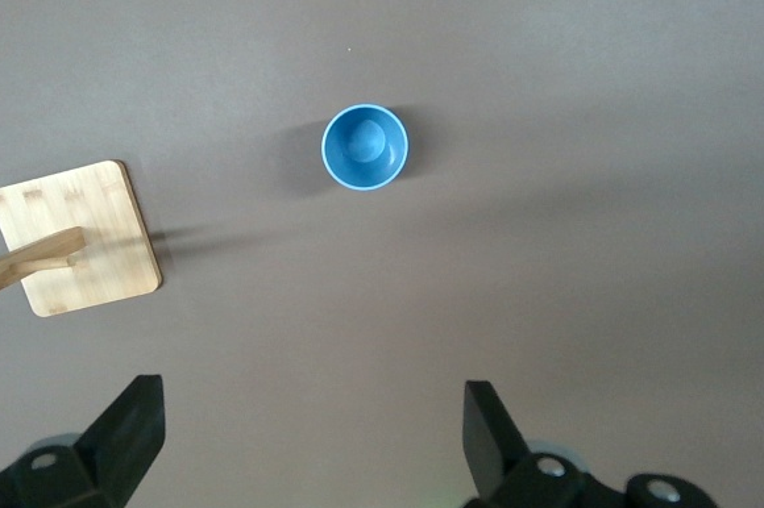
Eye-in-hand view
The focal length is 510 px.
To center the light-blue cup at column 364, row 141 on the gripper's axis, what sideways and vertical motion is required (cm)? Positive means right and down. (2.9, -10.9)
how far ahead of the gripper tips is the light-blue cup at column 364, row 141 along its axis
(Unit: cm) 41.4
